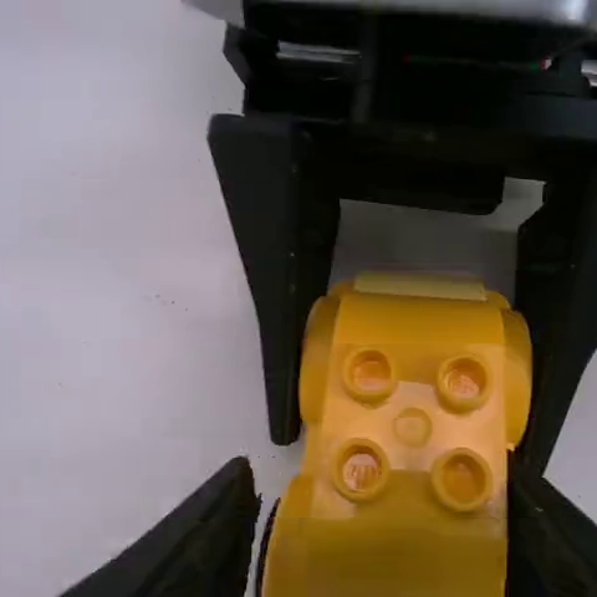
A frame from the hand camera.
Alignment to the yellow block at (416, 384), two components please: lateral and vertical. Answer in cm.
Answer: right 0.8 cm, up 1.9 cm
